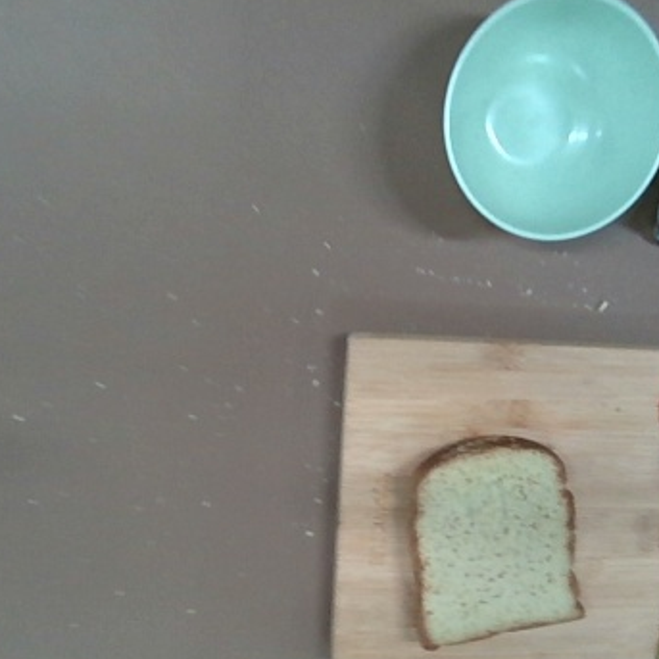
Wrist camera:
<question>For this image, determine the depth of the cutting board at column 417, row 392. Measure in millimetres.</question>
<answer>462</answer>
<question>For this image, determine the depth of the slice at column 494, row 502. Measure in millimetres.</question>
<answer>477</answer>
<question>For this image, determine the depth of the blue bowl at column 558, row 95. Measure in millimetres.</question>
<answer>408</answer>
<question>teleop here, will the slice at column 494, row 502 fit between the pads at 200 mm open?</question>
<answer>Yes</answer>
